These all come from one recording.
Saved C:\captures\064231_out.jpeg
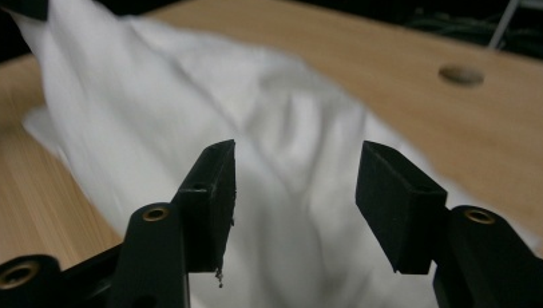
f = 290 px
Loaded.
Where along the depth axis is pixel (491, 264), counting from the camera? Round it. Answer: 5 cm, roughly.
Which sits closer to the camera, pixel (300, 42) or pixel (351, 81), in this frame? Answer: The nearer one is pixel (351, 81).
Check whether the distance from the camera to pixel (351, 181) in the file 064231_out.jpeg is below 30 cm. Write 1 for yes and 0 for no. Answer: 1
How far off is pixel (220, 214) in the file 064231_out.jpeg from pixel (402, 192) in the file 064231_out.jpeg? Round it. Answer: About 5 cm, straight-line.
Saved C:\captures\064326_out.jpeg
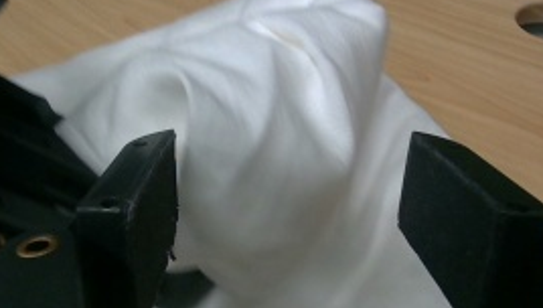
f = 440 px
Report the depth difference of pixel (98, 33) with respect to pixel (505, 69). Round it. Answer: It's 7 cm farther away.
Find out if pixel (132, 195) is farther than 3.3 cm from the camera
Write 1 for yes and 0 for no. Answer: 1
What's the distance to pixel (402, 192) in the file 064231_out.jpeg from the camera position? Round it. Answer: 7 cm.
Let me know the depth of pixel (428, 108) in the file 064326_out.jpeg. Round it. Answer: It's roughly 27 cm from the lens.
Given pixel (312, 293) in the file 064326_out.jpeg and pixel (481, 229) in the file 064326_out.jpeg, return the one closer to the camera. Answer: I'd say pixel (481, 229) in the file 064326_out.jpeg.
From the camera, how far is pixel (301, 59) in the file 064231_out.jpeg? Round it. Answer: The camera is 41 cm from pixel (301, 59) in the file 064231_out.jpeg.
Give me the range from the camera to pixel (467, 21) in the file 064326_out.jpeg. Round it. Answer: It's about 32 cm away.
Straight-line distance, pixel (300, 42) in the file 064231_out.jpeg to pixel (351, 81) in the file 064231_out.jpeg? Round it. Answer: About 13 cm apart.
